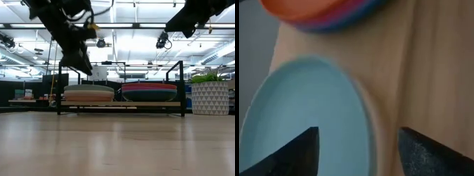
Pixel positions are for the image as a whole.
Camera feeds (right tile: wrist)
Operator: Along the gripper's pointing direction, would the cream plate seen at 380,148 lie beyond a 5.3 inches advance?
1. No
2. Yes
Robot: 1. No
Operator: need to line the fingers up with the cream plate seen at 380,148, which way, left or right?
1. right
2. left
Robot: 1. right
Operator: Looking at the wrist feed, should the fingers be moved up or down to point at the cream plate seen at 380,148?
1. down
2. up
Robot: 1. down
